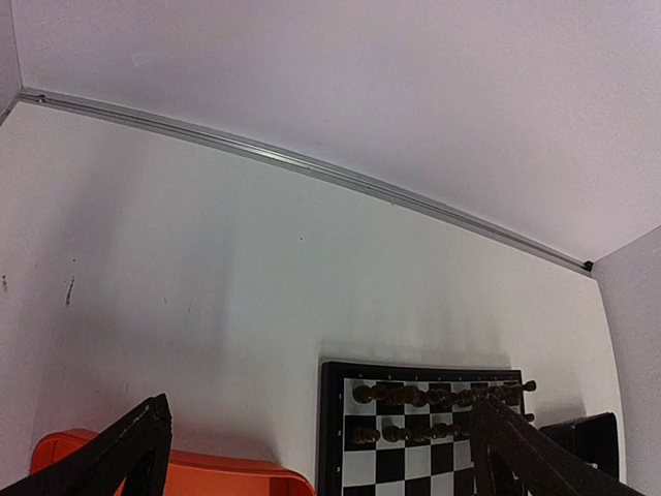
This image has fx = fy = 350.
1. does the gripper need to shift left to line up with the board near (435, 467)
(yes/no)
no
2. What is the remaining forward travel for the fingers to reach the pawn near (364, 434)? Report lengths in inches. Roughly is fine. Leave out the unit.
4
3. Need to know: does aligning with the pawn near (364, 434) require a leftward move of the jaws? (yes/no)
no
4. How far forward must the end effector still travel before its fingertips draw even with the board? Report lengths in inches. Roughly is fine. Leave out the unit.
4
